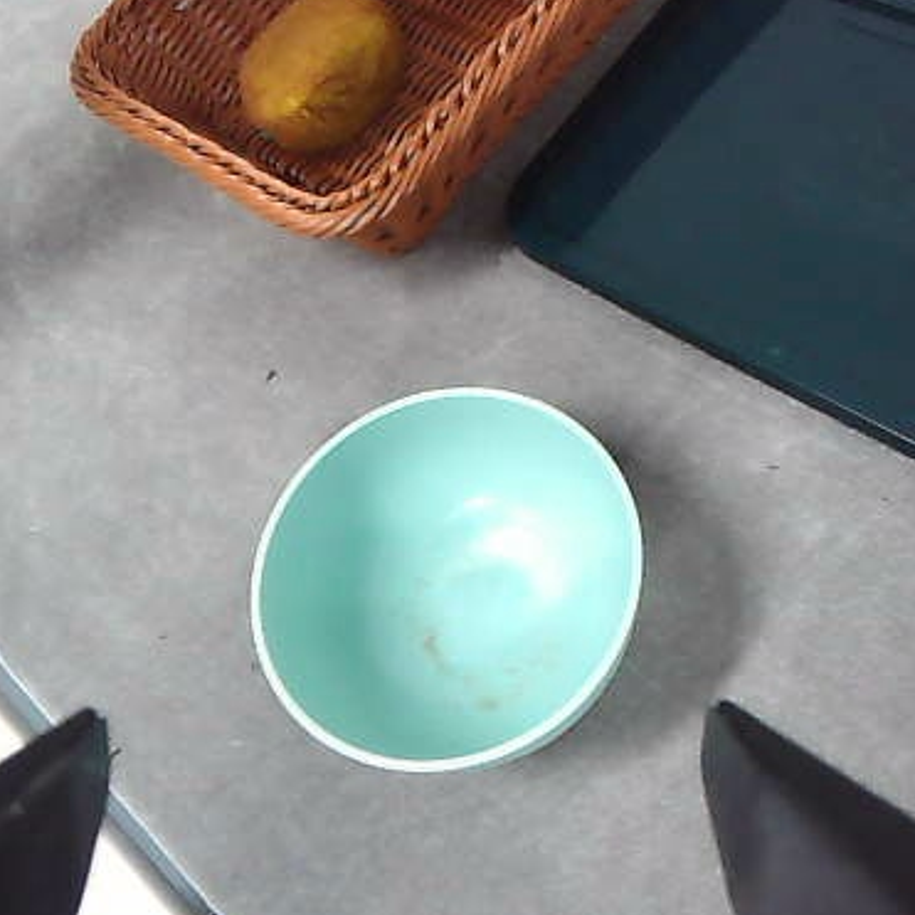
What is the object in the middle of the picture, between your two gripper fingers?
A mint green bowl
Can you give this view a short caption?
Empty bowl near a basket and dark tray
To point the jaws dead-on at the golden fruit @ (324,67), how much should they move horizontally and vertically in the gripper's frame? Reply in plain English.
Approximately 3.2 centimetres to the left and 6.3 centimetres up.
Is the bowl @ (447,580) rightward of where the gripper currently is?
Yes.
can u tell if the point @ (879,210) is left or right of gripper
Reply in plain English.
It's right for the point @ (879,210).
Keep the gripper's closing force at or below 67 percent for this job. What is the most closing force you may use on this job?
67 percent
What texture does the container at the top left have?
It has a woven, wicker-like texture.
